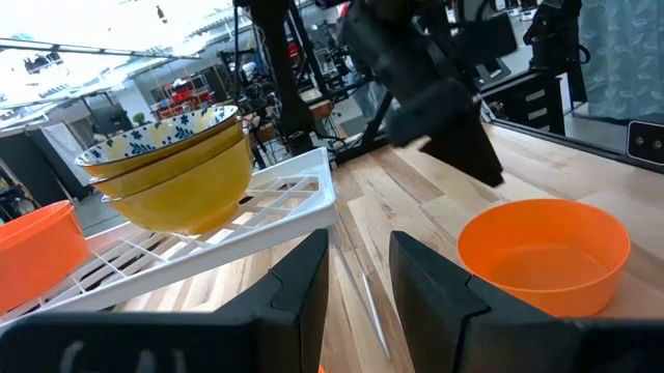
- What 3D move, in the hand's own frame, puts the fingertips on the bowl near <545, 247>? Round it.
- 19 cm right, 10 cm down, 18 cm forward
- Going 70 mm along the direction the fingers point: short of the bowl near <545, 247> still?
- yes
